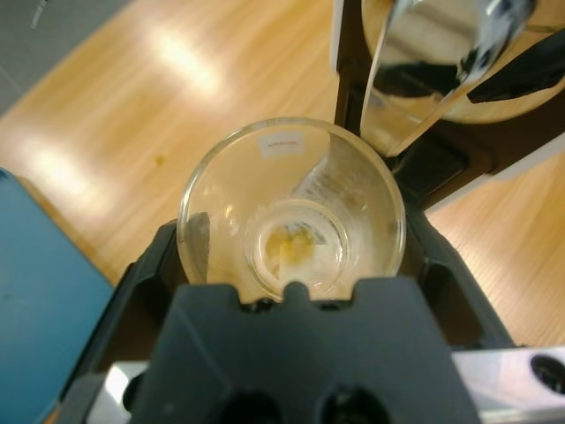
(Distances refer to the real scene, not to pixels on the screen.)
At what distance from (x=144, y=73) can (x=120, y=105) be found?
44mm

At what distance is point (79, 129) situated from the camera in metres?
0.27

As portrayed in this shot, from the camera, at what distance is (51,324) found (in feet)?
0.75

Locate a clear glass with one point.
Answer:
[291, 221]

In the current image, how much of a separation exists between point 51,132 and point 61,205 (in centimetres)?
8.7

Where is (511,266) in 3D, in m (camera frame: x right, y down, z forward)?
(0.184, 0.031, 0.214)

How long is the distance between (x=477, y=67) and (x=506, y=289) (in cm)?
21.5

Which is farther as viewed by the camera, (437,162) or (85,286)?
(85,286)

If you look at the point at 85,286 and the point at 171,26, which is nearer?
the point at 85,286

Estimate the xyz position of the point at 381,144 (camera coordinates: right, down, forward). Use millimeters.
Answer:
(34, -31, 96)

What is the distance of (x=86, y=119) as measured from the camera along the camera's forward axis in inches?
10.78

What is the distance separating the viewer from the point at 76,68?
29.0 centimetres

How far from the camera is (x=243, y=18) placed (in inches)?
11.37

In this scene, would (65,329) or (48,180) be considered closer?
(65,329)

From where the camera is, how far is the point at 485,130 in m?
0.10

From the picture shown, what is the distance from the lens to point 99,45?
295 millimetres

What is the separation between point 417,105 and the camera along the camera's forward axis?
7.7 centimetres

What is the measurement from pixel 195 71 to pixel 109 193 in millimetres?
155
